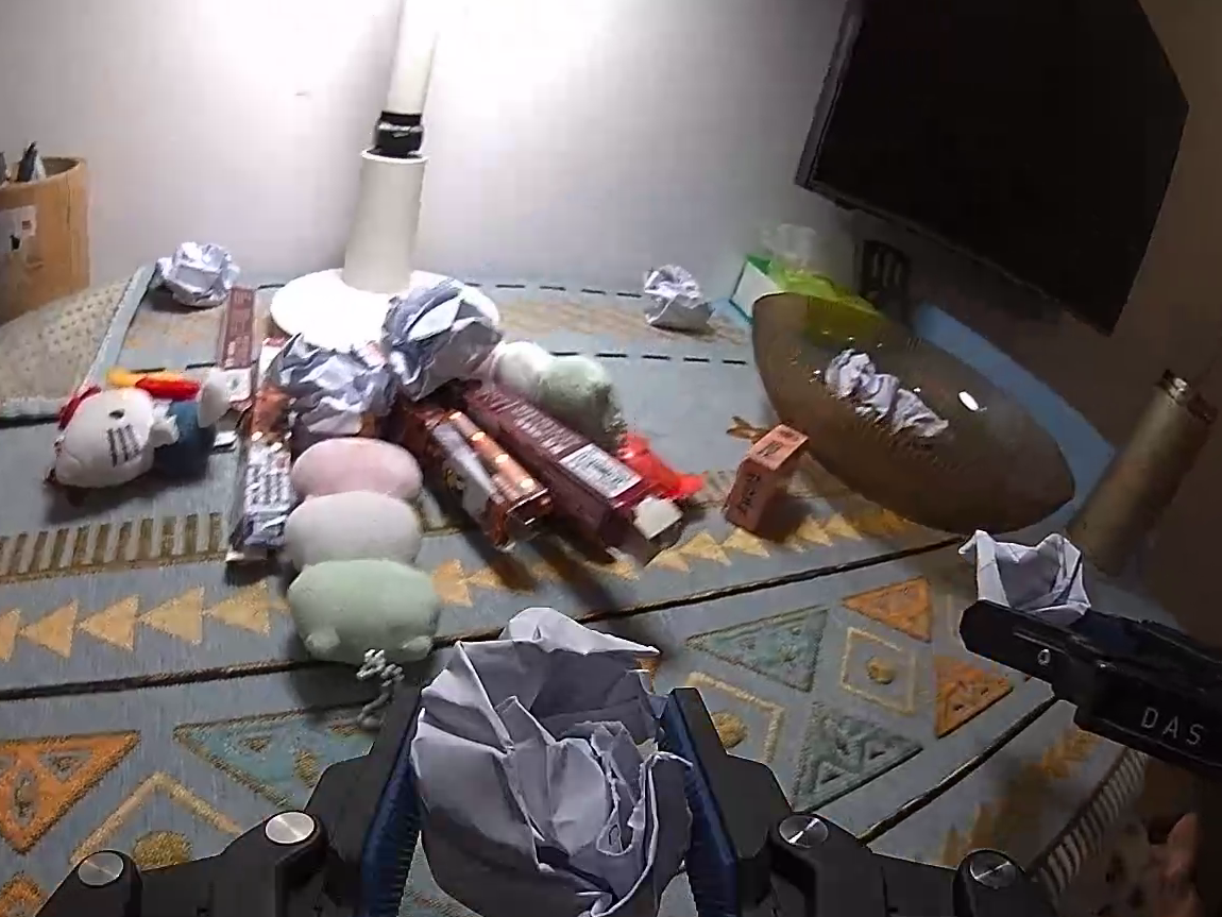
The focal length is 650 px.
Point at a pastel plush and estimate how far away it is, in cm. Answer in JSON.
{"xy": [345, 525], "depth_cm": 23.4}
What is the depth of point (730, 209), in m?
0.570
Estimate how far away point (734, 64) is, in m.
0.461
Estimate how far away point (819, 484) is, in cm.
39.4
